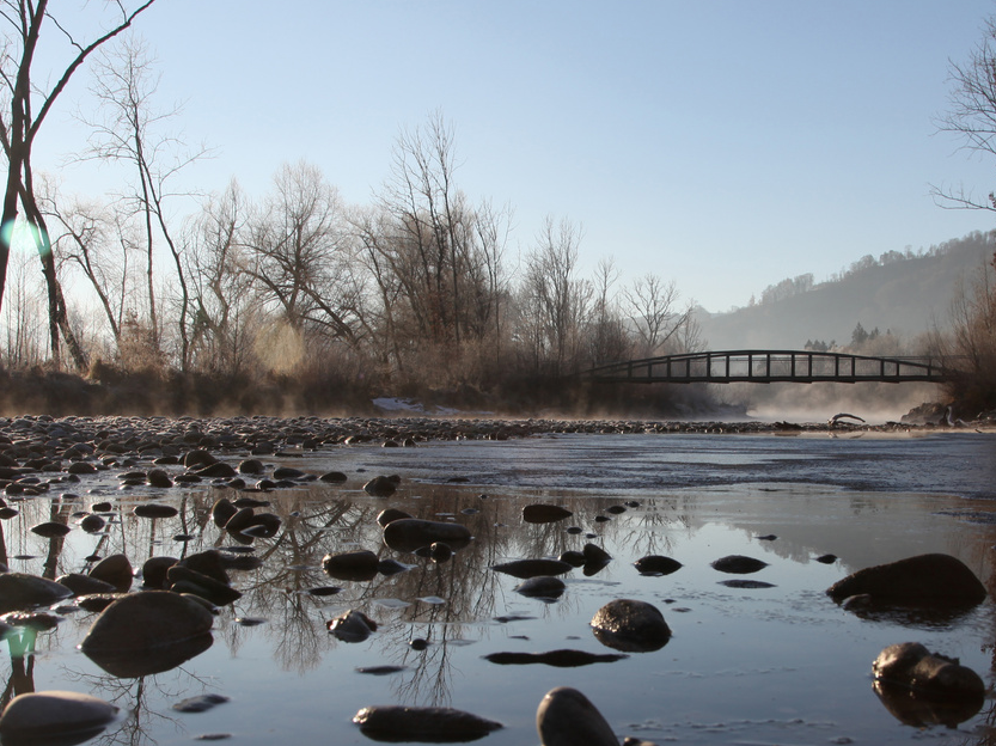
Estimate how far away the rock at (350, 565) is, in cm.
387.5
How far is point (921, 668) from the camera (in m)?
2.234
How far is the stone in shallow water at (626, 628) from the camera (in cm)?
276.8
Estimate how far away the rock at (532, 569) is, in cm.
381.2
